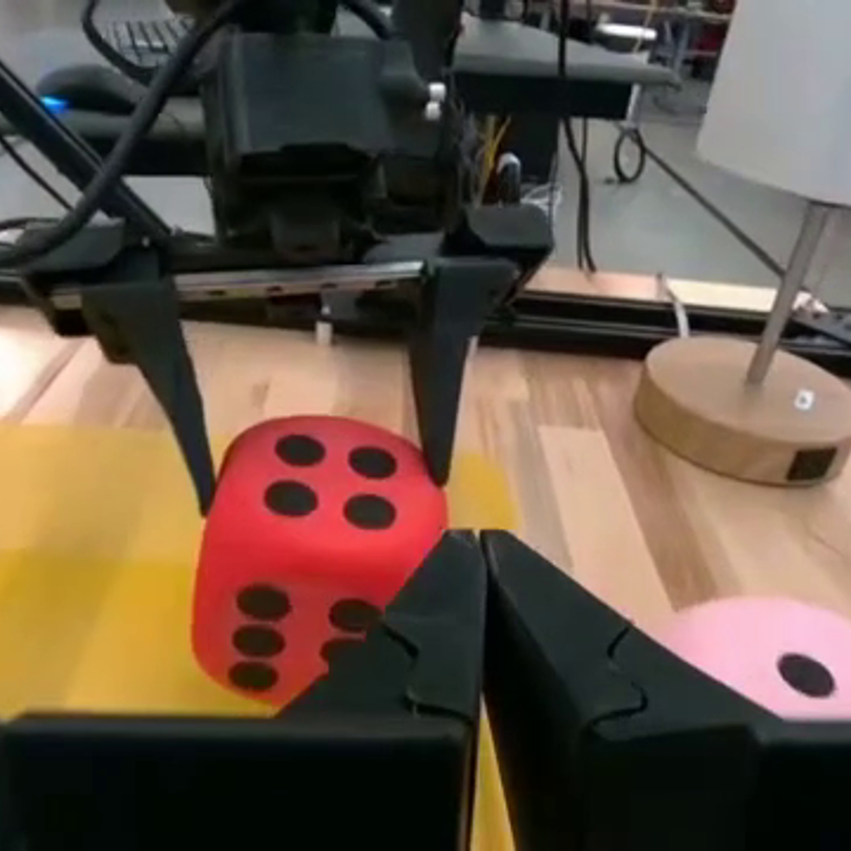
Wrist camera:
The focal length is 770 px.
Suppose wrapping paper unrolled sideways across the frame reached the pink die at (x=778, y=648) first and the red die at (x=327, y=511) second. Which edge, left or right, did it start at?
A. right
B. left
A. right
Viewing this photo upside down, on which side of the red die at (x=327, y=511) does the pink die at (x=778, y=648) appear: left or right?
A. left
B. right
A. left
